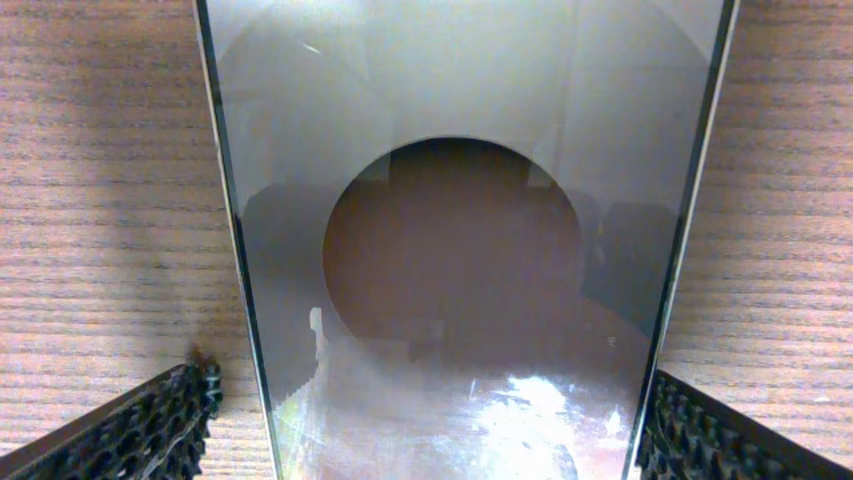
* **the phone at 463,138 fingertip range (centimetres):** 5.7
